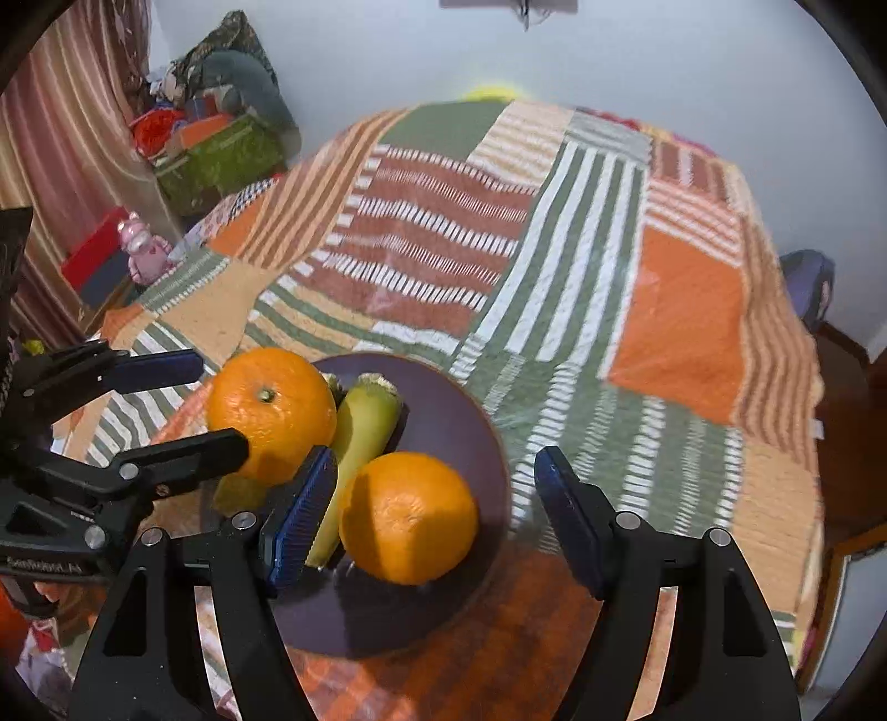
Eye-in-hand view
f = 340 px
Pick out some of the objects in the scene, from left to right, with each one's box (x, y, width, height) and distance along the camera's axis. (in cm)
1. patchwork bedspread: [66, 101, 754, 620]; 24.4 cm
2. green box: [155, 114, 129, 102]; 105.0 cm
3. dark purple plate: [273, 353, 238, 305]; 14.4 cm

